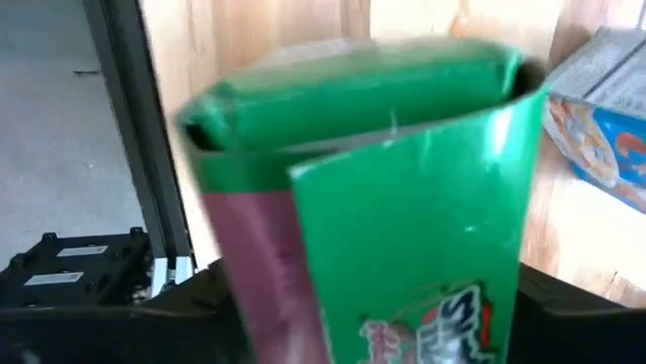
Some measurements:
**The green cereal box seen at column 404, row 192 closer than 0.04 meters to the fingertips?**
Nope.

